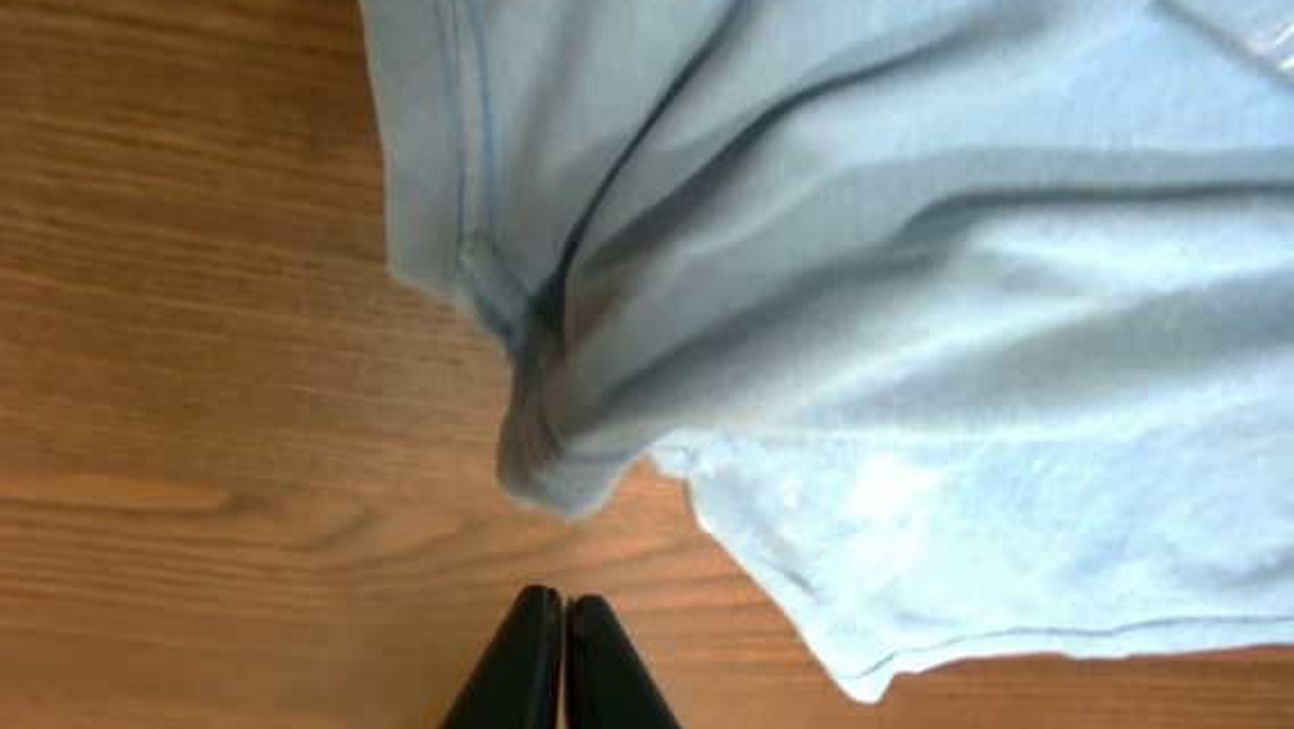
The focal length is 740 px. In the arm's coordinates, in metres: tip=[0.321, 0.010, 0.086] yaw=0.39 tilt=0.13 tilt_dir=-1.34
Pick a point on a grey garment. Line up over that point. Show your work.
Grey garment: pixel (846, 203)
Going straight down, the gripper lands at: (573, 287)
Offset right in the picture: about 0.059 m
Offset up in the picture: about 0.021 m
Picture right, in the arm's axes = (cos(yaw), sin(yaw)) = (cos(0.39), sin(0.39)) = (0.925, 0.380)
Picture up, in the arm's axes = (-sin(yaw), cos(yaw)) = (-0.380, 0.925)
Move = offset right * picture right + offset up * picture up = 0.059 * (0.925, 0.380) + 0.021 * (-0.380, 0.925) = (0.047, 0.042) m
Target = tip + move = (0.321, 0.010) + (0.047, 0.042) = (0.368, 0.052) m
Distance to move = sqrt(0.047^2 + 0.042^2) = 0.063 m
Lined up to begin with (within 0.02 m)? 0.063 >= 0.02, so no
